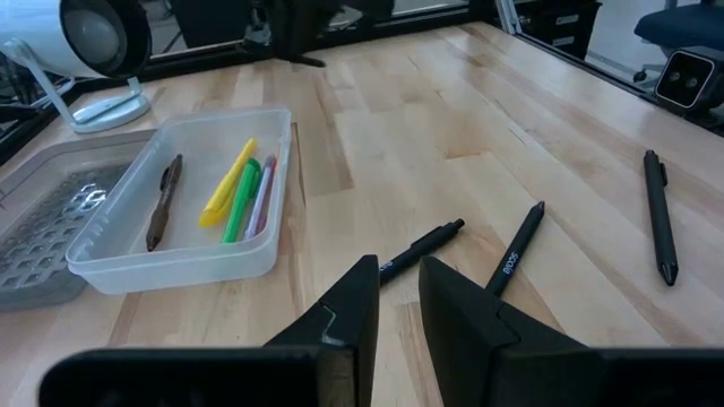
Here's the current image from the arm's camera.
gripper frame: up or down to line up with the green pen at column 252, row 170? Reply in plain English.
In the tool frame, pointing straight at the green pen at column 252, row 170 requires the gripper to move down.

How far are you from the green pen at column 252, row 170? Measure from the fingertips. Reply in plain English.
The green pen at column 252, row 170 is located 27 centimetres from the end effector's fingertips.

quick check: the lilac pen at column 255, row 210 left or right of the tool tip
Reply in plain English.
The lilac pen at column 255, row 210 lies to the gripper's left.

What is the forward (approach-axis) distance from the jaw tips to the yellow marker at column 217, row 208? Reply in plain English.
Measured along the approach axis, the fingertips are short of the yellow marker at column 217, row 208 by 20 centimetres.

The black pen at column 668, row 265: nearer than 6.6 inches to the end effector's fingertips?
No.

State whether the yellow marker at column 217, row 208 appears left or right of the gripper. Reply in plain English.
The side of the gripper that the yellow marker at column 217, row 208 is on is the left.

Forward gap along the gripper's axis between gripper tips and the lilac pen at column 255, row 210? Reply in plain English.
For the fingertips to be even with the lilac pen at column 255, row 210, the arm must advance 19 centimetres.

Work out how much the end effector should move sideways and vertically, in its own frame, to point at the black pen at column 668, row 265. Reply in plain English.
To center the black pen at column 668, row 265 on the tool axis, the gripper moves 18 centimetres to the right and 5 centimetres down.

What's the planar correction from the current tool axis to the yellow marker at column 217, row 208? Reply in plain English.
To line the gripper up with the yellow marker at column 217, row 208 in its own frame, it should move 14 centimetres to the left and 5 centimetres down.

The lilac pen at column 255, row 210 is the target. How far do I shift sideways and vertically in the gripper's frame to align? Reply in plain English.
Aligning the claw with the lilac pen at column 255, row 210 in the gripper frame takes 10 centimetres to the left and 5 centimetres down.

